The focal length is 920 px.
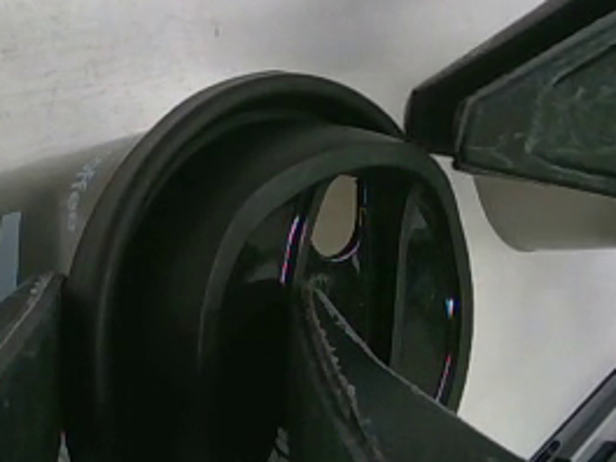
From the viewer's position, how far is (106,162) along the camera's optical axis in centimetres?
15.4

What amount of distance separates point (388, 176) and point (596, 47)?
4.4 cm

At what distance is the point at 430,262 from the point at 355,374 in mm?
71

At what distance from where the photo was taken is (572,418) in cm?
49.6

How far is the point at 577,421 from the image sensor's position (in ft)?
1.63

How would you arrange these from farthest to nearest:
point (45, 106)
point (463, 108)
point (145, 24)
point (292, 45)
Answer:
point (292, 45) > point (145, 24) > point (45, 106) > point (463, 108)

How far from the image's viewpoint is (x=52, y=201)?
0.519ft

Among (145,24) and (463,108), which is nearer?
(463,108)

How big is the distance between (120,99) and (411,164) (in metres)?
0.12

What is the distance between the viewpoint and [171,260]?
13.3 cm

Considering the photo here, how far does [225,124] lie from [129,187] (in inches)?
0.90

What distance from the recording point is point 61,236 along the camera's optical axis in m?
0.15

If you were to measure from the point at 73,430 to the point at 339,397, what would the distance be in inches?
2.11

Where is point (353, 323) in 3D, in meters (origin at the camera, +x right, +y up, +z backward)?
(0.008, -0.016, -0.164)

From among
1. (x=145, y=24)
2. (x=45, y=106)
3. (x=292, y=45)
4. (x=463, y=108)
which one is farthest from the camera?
(x=292, y=45)

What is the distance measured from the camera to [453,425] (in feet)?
0.30

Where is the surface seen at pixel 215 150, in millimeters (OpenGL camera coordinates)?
(-15, 13, -144)

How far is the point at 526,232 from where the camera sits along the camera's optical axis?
1.397ft

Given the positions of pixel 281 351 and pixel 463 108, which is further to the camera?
pixel 463 108

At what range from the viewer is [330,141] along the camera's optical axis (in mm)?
147

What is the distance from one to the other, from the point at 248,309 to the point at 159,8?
15.4cm

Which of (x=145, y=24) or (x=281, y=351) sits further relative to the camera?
(x=145, y=24)

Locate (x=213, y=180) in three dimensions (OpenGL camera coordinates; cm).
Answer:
(-1.4, 0.8, -13.8)
